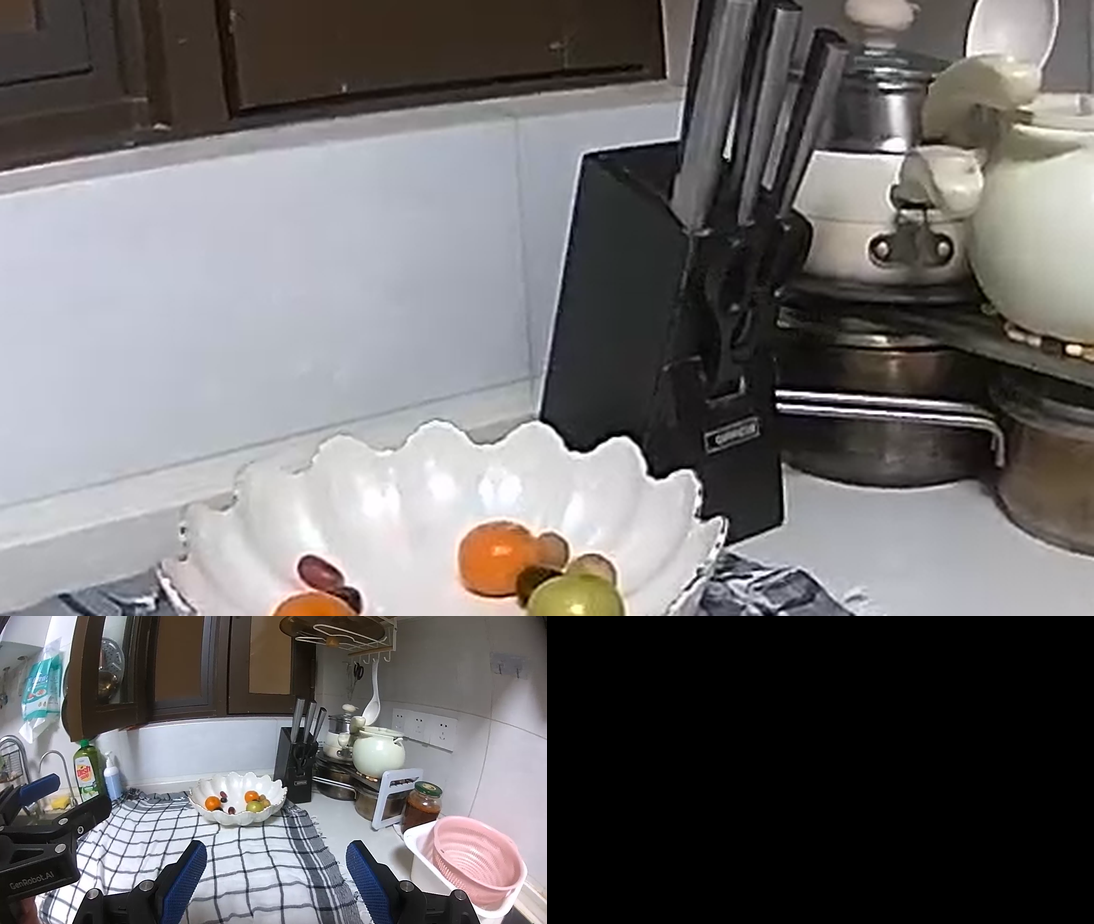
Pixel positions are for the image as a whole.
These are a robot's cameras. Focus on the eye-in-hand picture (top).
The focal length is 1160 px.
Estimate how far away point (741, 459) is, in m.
0.664
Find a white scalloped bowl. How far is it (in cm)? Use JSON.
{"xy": [622, 475], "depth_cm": 64.8}
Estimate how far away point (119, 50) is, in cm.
76.4
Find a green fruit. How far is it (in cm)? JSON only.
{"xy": [573, 606], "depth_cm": 53.6}
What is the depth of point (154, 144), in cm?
70.9
